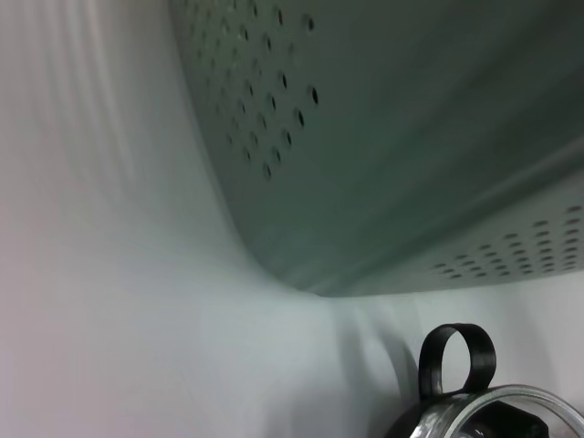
The picture puts the spot at 327,107 at a depth of 12.1 centimetres.
Measured from the camera, the spot at 360,216 is 13.5 centimetres away.
From the viewpoint of this photo, the spot at 552,93 is 8.2 centimetres away.
The spot at 115,273 is at a depth of 19.5 centimetres.
The distance separating the spot at 552,93 and the spot at 16,26 is roughly 20.0 centimetres.
The range from the camera to the spot at 16,26 is 21.3 centimetres.
Measured point to point, the spot at 436,222 and the spot at 327,107 are 3.5 centimetres apart.
The actual distance between the spot at 115,273 and the spot at 443,172 is close to 12.8 centimetres.
